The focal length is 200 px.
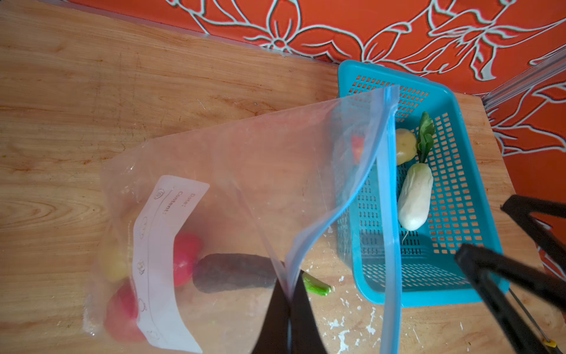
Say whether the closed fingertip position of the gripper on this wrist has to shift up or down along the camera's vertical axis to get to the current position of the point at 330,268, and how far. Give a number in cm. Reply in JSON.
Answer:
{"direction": "down", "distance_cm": 10.6}

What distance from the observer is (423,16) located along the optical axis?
418mm

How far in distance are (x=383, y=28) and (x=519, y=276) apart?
49.2cm

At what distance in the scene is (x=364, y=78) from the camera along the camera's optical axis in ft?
1.233

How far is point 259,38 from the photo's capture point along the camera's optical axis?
454mm

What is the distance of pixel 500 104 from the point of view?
24.64 inches

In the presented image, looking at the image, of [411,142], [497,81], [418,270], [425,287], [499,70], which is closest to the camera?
[425,287]

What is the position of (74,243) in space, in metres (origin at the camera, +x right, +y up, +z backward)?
(-0.283, -0.091, -0.262)

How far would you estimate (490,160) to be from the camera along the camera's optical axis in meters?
0.535

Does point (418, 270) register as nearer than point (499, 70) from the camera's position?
Yes

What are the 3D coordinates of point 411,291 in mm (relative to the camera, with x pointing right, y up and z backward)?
(161, -147, -257)

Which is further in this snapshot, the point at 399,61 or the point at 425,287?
the point at 399,61

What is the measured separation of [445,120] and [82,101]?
0.656m

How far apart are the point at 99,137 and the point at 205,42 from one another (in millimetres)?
256

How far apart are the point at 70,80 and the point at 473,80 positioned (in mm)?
950

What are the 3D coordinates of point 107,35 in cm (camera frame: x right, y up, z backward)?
(-33.0, 22.9, -36.0)

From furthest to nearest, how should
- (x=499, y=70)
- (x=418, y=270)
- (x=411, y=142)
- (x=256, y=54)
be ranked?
(x=499, y=70) → (x=256, y=54) → (x=411, y=142) → (x=418, y=270)

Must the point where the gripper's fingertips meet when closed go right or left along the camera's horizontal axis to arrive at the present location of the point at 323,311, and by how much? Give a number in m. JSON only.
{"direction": "right", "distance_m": 0.058}

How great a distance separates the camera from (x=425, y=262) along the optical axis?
37.7 cm

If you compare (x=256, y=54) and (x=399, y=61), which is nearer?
(x=256, y=54)

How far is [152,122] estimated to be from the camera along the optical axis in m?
0.336

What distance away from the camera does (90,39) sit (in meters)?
0.350

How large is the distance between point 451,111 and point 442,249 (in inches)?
9.95

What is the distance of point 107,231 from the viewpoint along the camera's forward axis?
0.275 meters

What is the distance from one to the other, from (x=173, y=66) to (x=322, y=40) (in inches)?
12.74

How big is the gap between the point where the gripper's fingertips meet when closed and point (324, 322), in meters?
0.284

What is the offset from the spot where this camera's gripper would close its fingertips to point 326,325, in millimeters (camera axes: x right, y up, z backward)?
(62, -177, -217)
